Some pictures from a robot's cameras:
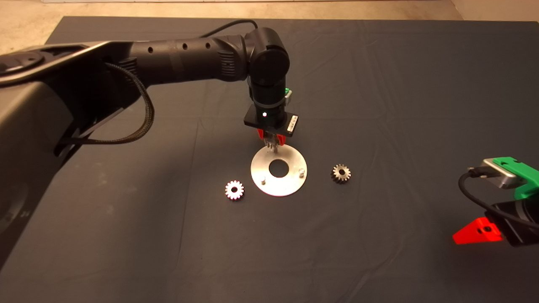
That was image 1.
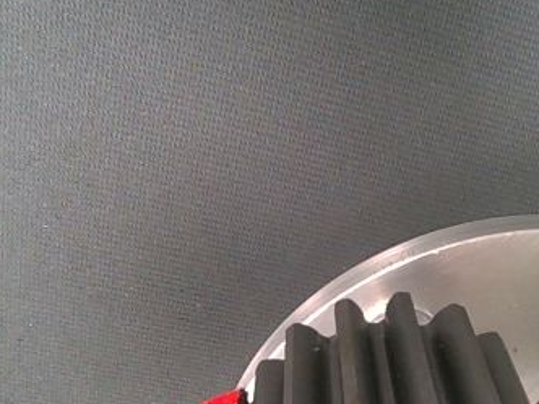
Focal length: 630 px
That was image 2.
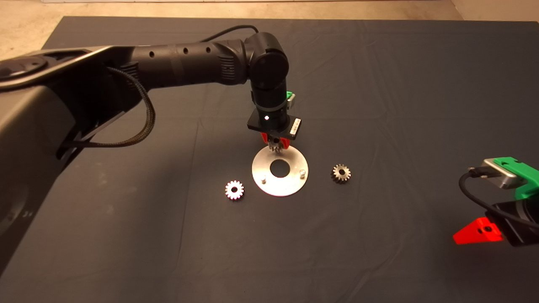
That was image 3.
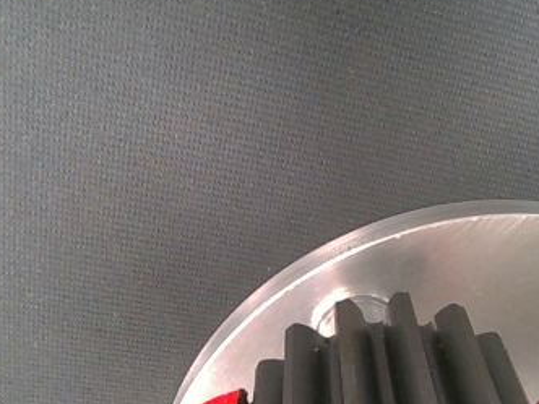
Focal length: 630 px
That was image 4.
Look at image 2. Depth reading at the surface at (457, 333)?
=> 8.4 cm
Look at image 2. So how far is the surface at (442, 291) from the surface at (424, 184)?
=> 2.1 cm
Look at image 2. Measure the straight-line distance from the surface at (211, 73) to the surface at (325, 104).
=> 2.1 cm
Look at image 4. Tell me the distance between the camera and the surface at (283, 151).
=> 11.1 cm
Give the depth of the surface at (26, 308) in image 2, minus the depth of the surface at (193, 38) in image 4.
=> 2.5 cm
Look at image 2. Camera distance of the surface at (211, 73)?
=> 11.4 cm
